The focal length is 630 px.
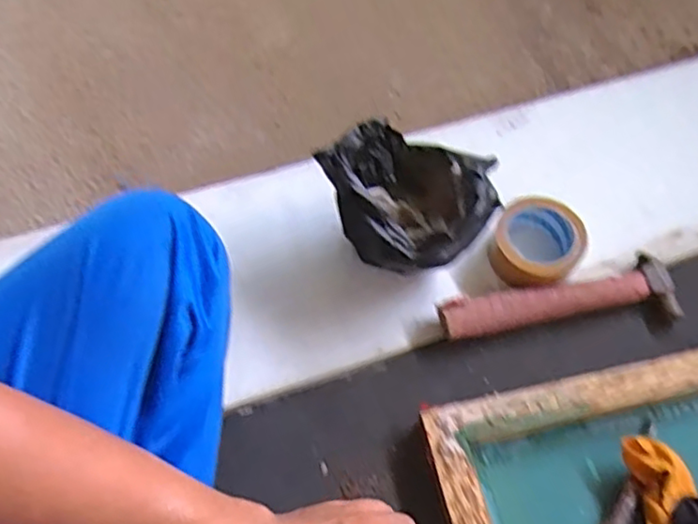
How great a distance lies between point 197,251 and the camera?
540mm

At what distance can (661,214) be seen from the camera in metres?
0.769

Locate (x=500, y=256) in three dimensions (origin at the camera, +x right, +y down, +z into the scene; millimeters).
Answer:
(167, -6, 689)

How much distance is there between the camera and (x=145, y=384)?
1.636 feet

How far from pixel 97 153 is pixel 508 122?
1.709 feet

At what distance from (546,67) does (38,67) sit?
2.339 feet

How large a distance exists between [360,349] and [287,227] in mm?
169

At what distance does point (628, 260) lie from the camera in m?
0.712

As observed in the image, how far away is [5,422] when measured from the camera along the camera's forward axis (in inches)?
14.23

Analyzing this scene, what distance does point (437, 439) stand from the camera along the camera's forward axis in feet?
1.926

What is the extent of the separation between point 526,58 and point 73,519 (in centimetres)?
79.0

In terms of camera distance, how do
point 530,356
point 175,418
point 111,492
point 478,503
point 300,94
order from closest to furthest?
point 111,492 < point 175,418 < point 478,503 < point 530,356 < point 300,94

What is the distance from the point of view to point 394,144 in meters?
0.651

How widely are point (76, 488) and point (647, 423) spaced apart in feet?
1.700

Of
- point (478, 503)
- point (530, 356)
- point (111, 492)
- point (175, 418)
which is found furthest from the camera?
point (530, 356)

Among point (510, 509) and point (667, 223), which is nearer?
point (510, 509)

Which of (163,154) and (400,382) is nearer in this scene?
(400,382)

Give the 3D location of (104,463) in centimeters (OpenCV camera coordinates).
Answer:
(-15.3, 12.6, 39.4)

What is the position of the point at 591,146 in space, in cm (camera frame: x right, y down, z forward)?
(30.5, -14.4, 78.2)

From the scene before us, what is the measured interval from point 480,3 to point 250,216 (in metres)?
0.509

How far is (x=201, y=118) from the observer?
82.9 centimetres

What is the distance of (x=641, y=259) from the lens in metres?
0.682

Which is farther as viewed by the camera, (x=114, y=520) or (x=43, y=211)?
(x=43, y=211)
